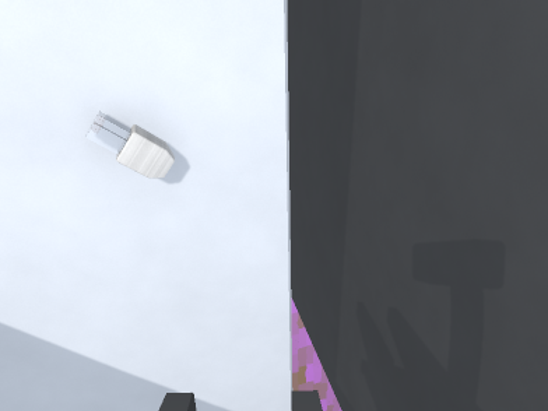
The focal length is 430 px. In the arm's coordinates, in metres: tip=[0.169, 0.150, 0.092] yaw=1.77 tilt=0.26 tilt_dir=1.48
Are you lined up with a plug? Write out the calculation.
Plug: at (132, 146)
Going straight down, the gripper lands at: (195, 191)
Error right in the picture ≈ -0.025 m
Error up in the picture ≈ 0.033 m
Picture right, in the arm's axes = (cos(yaw), sin(yaw)) = (cos(1.77), sin(1.77)) = (-0.198, 0.980)
Picture up, in the arm's axes = (-sin(yaw), cos(yaw)) = (-0.980, -0.198)
Move = error right × picture right + error up × picture up = -0.025 × (-0.198, 0.980) + 0.033 × (-0.980, -0.198) = (-0.027, -0.031) m
Target = tip + move = (0.169, 0.150) + (-0.027, -0.031) = (0.142, 0.119) m
Length of the move = √((-0.027)² + (-0.031)²) = 0.041 m
Lined up (within 0.02 m)? 0.041 ≥ 0.02, so no
